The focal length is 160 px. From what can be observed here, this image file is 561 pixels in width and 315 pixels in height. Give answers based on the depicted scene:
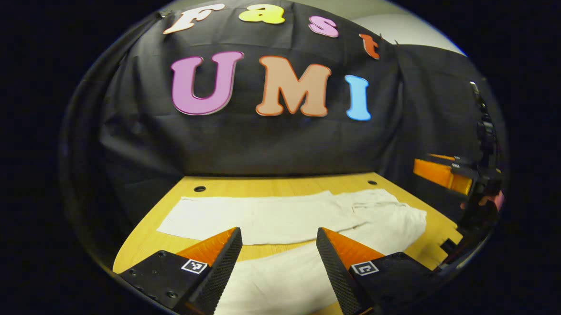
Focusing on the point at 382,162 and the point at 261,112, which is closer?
the point at 261,112

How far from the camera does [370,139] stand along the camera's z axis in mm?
654

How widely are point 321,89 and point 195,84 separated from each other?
50.0 cm

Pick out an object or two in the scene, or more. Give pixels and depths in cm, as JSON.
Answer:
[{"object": "black cloth wall", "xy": [282, 141], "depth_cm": 61.7}, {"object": "wooden table", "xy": [262, 183], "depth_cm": 61.6}]

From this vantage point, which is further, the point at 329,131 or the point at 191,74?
the point at 329,131

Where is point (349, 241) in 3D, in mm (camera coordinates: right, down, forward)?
(57, 78, 99)

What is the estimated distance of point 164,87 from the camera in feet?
1.376

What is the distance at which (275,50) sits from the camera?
1.502 feet

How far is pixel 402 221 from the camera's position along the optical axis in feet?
1.062

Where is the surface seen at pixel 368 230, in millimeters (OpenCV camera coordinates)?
(239, 222, 318)

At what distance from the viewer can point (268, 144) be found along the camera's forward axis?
2.005 feet

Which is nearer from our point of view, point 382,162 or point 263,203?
point 263,203

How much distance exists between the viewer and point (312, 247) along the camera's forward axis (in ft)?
0.895

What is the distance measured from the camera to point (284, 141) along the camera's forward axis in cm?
61.9

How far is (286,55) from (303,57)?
0.231 ft

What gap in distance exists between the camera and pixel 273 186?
1.972 ft

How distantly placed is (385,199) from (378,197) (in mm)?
33

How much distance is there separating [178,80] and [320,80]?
57.6 cm
